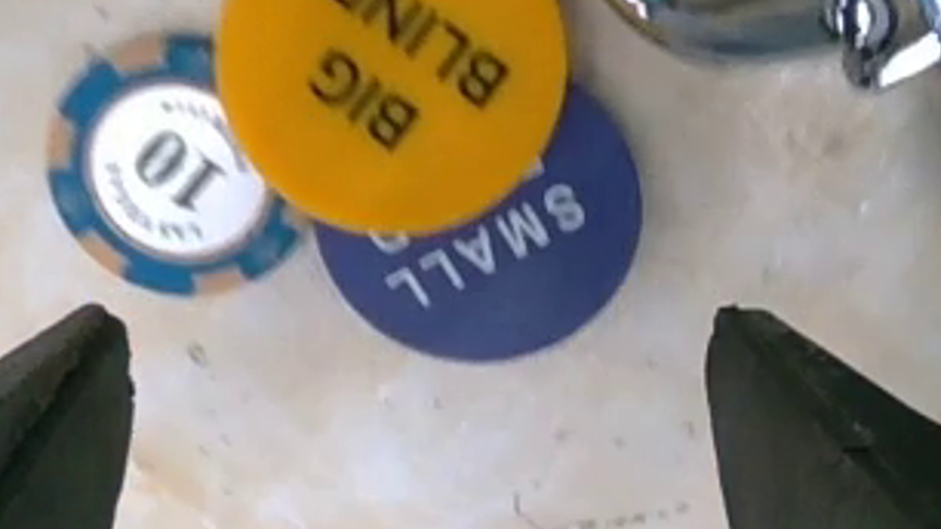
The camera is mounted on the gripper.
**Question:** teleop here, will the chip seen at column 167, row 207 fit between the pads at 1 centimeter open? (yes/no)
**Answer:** No

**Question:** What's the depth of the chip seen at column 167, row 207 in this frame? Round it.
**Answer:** About 20 centimeters

